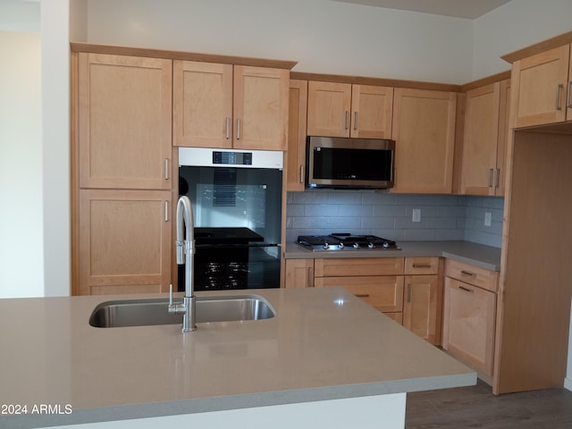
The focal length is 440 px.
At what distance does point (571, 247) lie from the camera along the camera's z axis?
118 inches

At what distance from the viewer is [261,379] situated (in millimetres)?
1112

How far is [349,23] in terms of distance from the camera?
3797mm

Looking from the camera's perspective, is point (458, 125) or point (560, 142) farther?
point (458, 125)

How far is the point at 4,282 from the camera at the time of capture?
13.3 ft

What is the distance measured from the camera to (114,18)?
332 cm

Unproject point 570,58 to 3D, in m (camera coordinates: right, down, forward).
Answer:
(1.54, -0.84, 2.38)

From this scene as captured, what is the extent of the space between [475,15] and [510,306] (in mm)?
2624

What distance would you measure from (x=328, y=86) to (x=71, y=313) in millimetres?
2538

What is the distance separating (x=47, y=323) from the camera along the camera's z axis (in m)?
1.49

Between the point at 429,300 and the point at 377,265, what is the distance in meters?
0.55

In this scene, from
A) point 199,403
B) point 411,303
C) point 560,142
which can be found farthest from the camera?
point 411,303

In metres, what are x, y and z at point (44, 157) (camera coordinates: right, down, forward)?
(-1.51, -0.35, 2.74)

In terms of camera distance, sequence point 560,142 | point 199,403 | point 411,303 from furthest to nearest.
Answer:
1. point 411,303
2. point 560,142
3. point 199,403

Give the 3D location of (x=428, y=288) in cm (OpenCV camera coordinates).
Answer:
(115, 59, 354)

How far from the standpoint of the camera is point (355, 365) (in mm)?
1211

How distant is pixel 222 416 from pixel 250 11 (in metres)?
3.26

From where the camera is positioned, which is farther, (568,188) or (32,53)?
(32,53)

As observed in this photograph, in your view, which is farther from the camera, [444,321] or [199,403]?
[444,321]

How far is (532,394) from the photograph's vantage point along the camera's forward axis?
9.76 ft

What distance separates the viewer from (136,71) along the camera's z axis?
2.89m

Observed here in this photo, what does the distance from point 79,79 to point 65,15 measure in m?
0.39

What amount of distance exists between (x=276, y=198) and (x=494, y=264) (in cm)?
155
